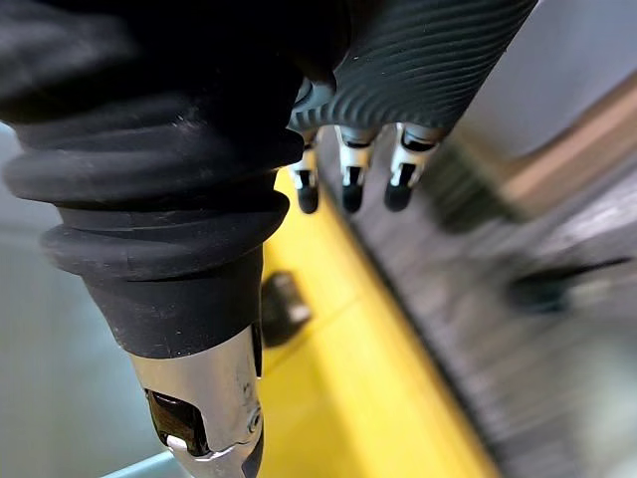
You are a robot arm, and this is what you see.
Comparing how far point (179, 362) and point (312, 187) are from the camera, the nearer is point (179, 362).
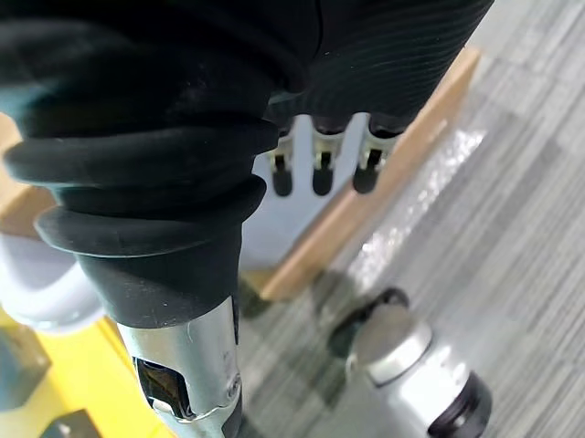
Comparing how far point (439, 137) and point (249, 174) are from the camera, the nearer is point (249, 174).
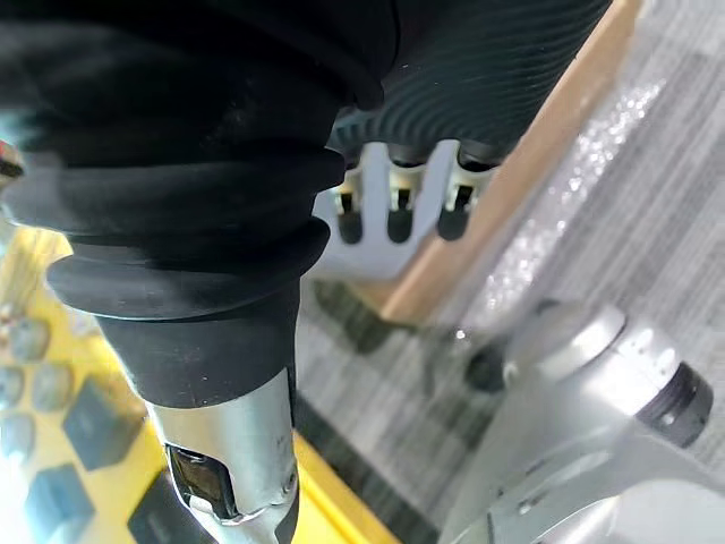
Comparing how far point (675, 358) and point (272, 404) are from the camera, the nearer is point (272, 404).
